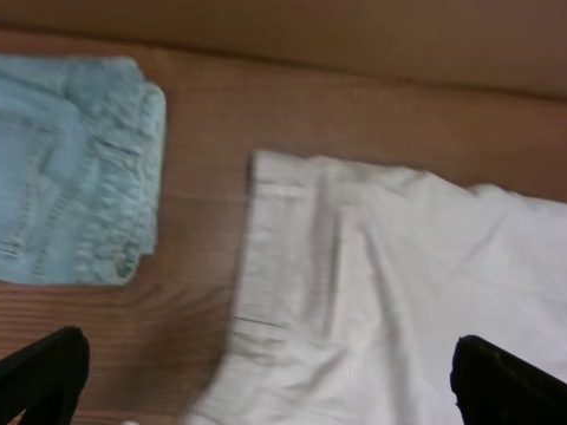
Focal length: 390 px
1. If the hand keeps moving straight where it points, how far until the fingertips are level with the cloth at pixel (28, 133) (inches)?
Still 11.2 in.
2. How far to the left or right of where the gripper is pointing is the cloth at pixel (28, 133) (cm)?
Around 23.2 cm left.
